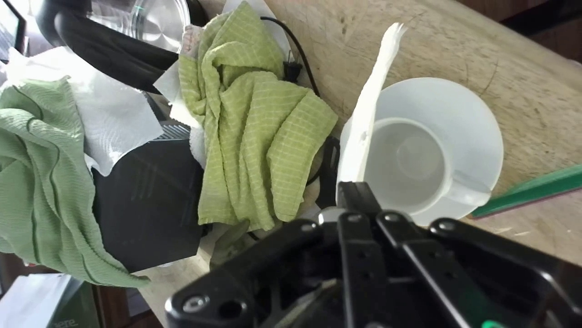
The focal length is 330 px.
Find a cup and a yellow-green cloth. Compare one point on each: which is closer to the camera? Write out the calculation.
Cup: at (411, 174), depth ≈ 39.1 cm
Yellow-green cloth: at (265, 119), depth ≈ 46.2 cm
Comparison: 39.1 < 46.2
Closer to the camera: cup
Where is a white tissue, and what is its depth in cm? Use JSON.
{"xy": [118, 117], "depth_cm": 41.3}
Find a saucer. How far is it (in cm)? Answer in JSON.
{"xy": [431, 100], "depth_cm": 37.8}
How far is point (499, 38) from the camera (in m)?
0.347
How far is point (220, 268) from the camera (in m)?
0.099
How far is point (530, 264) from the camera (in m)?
0.099
